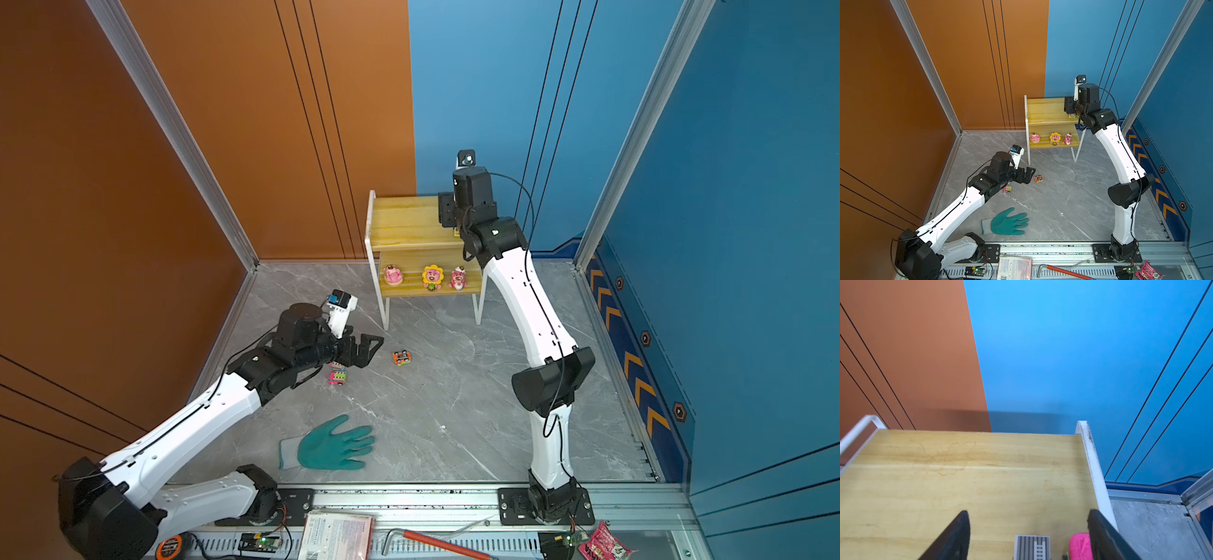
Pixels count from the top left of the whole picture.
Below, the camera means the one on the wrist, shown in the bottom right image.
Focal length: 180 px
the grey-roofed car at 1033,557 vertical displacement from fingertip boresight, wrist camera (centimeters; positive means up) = -4.9
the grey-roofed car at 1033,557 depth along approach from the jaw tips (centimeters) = 0.7
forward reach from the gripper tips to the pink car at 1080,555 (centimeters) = 0.9
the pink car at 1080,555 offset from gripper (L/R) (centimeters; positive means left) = -3.8
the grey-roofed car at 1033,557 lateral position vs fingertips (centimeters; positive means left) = -0.4
